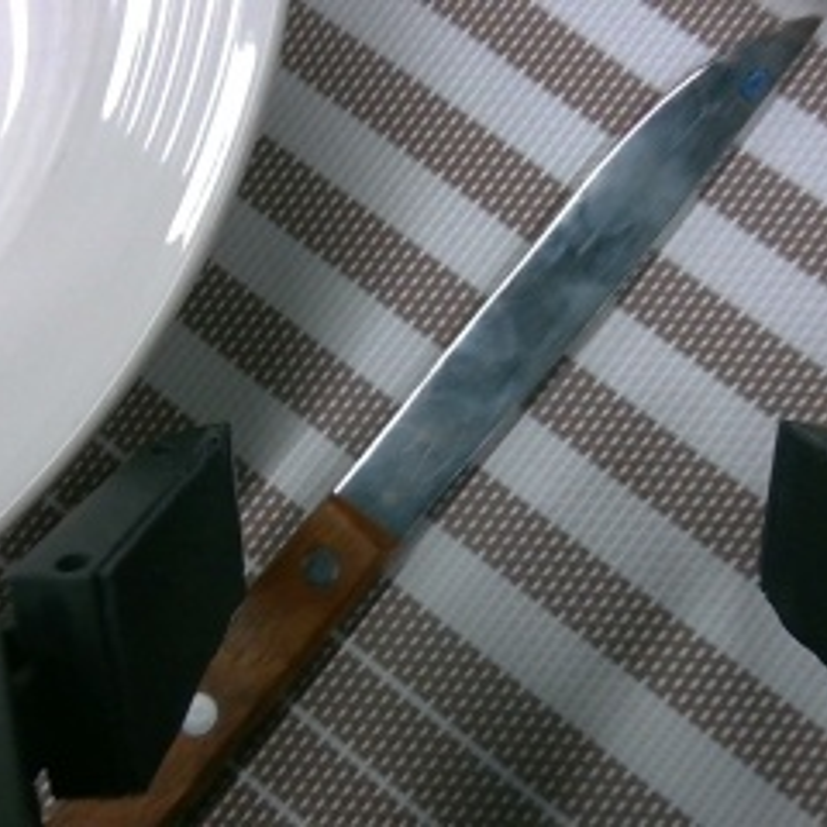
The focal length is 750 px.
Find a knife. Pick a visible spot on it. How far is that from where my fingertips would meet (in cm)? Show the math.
Where the fingertips would meet: at (508, 463), depth ≈ 11.4 cm
Knife: at (573, 270), depth ≈ 12.1 cm
Forward = object depth − fingertip depth = 12.1 − 11.4 = 0.7 cm
Right of the fingertips ≈ 1.1 cm
Down from the fingertips ≈ -3.1 cm
Total distance = √(forward² + right² + down²) = √(0.7² + 1.1² + (-3.1)²) = 3.4 cm
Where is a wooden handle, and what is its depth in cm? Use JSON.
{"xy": [315, 584], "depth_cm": 11.6}
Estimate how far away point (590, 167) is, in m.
0.125
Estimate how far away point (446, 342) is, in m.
0.123
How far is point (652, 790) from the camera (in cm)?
11.6
